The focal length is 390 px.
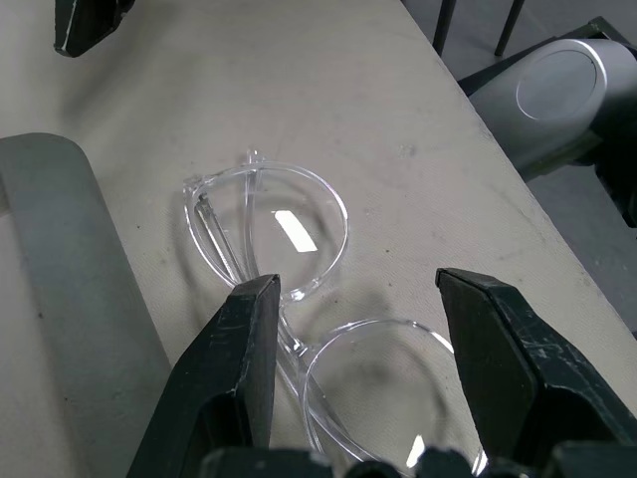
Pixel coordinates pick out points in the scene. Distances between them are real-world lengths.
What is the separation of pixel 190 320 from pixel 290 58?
0.369ft

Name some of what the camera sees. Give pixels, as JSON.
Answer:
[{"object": "clear glasses", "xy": [266, 228]}]

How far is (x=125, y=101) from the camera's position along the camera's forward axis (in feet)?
0.50

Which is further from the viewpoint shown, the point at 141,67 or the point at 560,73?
the point at 560,73

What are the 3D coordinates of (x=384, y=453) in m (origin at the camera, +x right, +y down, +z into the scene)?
(0.019, 0.061, 0.111)

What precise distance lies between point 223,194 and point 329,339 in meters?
0.06

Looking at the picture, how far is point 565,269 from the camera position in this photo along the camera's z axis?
0.439 feet

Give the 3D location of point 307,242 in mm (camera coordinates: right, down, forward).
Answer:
(-4, 1, 134)

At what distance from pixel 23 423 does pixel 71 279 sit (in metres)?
0.04

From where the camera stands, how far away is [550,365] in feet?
0.21

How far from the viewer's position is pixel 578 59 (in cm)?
27.7

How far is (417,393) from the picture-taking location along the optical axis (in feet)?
0.38

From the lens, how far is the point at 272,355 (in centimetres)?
9.7

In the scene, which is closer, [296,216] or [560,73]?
[296,216]

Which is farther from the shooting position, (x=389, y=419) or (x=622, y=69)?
(x=622, y=69)

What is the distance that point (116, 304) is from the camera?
117 millimetres

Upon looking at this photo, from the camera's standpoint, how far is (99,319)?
11.5 centimetres

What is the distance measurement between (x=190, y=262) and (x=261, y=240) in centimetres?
2.4
